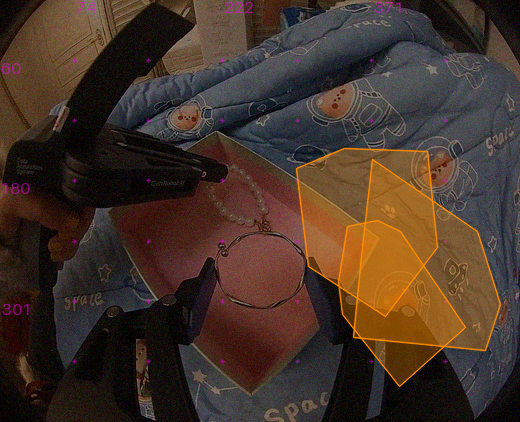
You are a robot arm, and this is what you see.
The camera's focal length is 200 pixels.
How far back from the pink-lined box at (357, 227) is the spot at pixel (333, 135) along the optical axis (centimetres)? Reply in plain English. Roughly 6.4 centimetres farther from the camera.
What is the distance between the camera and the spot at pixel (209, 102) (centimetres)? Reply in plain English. About 23.2 centimetres.
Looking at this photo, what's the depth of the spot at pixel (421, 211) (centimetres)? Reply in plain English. Estimated at 18.4 centimetres.
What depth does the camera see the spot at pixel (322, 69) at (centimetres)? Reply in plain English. Approximately 19.3 centimetres.
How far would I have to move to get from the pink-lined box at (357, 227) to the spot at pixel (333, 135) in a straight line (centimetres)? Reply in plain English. ~12.0 centimetres
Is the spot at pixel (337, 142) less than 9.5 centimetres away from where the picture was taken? no
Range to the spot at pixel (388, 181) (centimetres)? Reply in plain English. Close to 20.2 centimetres.
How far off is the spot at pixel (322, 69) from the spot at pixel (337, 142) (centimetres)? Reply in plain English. 9.7 centimetres
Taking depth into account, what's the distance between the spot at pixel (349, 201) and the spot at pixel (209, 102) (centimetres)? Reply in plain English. Best guess: 21.6 centimetres.
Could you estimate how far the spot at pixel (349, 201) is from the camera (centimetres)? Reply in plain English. Depth: 21.4 centimetres.
